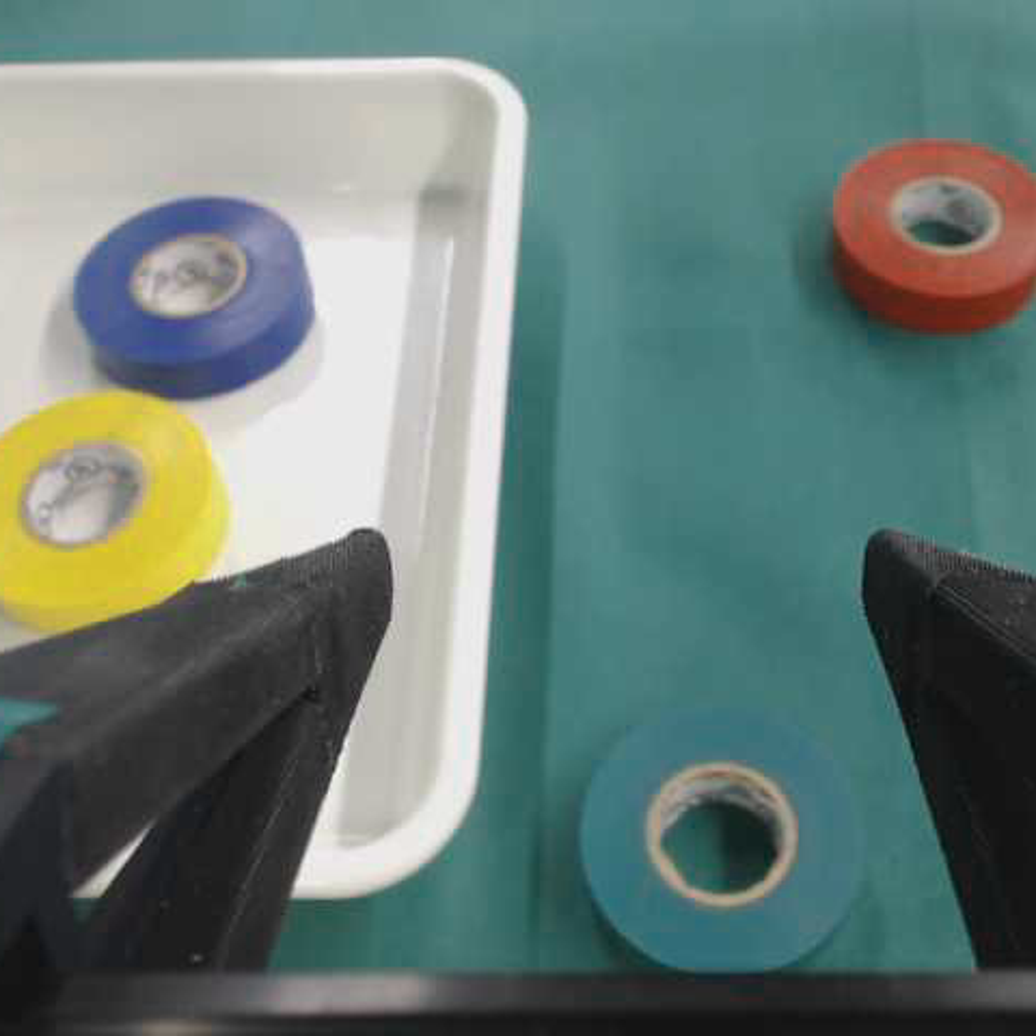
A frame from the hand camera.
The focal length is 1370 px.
1. Can I get the width of the blue tape roll at (191, 296)? Round it. Say it as you would aloud.
three inches
